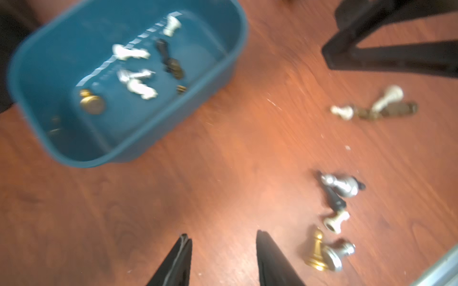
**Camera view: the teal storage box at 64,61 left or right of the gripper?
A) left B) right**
A

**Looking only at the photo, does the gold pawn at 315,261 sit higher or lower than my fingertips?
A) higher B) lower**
B

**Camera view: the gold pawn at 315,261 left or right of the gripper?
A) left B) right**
B

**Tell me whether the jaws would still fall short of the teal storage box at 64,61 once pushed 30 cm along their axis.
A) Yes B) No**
B

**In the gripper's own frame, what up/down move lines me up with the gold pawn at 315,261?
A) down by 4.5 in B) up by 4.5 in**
A

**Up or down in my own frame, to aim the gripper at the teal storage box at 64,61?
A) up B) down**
A

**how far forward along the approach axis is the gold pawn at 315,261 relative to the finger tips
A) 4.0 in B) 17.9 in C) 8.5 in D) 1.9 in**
D

